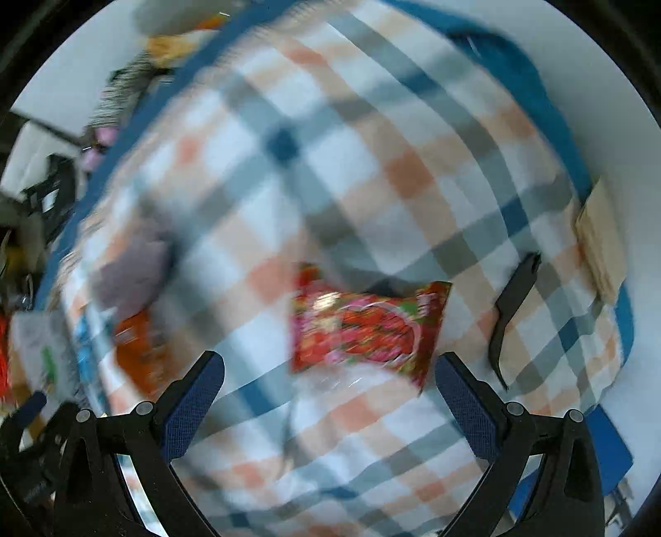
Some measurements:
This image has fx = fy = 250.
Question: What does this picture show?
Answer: A wide-angle view from a gripper over a plaid cloth with a shiny red packet, a dark slender object and a blurry grey item on it, and assorted clutter to the left.

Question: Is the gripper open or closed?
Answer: It is open.

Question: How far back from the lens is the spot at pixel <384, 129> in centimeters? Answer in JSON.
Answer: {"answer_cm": 14.8}

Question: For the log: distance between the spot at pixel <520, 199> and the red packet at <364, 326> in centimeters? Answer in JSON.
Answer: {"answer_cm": 15.6}

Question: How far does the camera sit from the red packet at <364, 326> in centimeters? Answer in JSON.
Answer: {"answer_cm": 15.4}

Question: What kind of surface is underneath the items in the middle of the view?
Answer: They are on a plaid cloth in white, orange, blue and grey.

